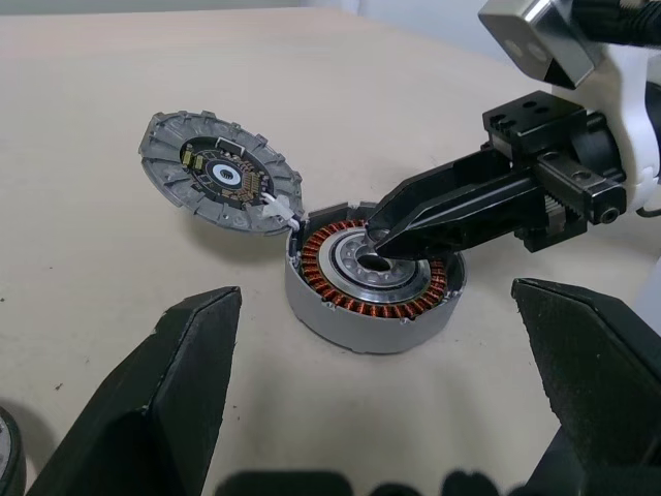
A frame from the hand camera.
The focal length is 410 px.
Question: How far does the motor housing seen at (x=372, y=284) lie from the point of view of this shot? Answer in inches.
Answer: 7.4 inches

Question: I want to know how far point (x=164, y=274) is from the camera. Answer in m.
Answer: 0.205 meters

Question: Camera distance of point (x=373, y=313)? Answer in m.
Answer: 0.176 meters

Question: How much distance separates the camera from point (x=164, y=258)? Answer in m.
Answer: 0.213 meters

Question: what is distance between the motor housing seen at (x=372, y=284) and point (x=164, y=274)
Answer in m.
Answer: 0.105 meters

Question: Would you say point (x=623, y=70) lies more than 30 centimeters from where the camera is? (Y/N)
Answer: N

